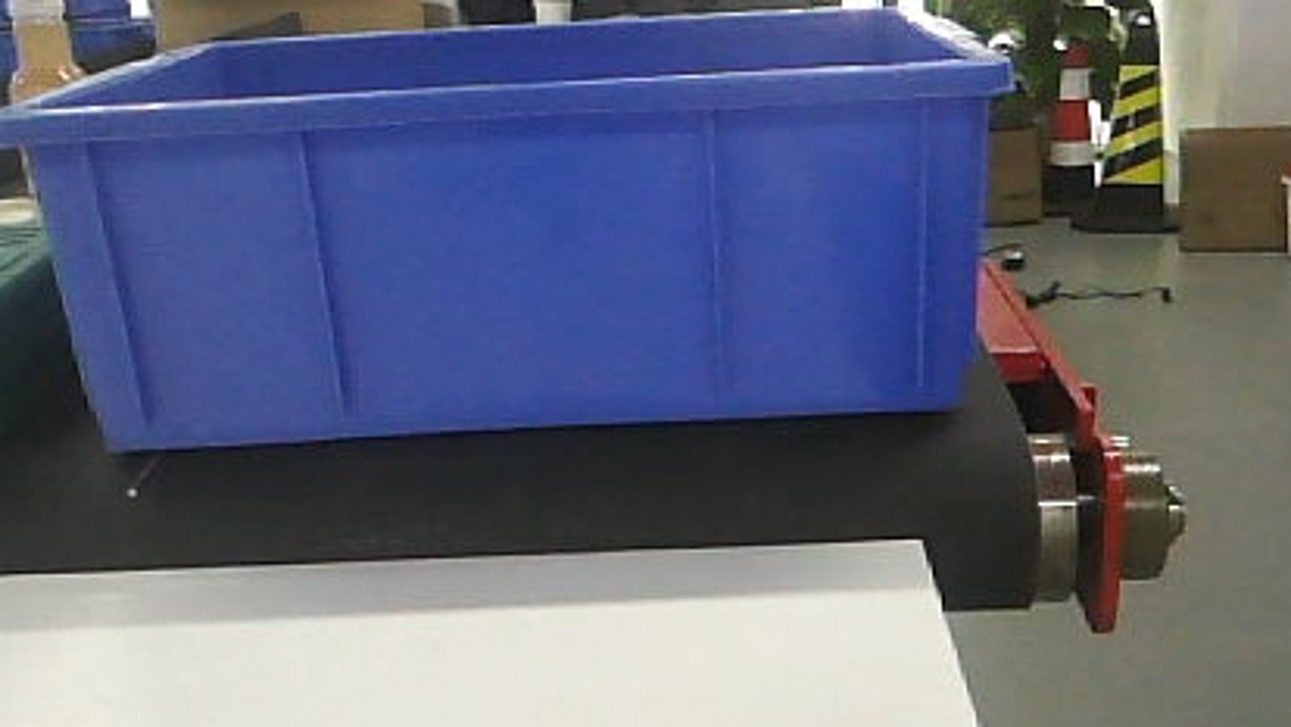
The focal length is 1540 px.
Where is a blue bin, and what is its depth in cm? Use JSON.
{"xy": [659, 216], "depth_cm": 73.5}
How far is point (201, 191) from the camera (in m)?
0.733
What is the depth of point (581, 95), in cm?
70.4
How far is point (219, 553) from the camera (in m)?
0.752
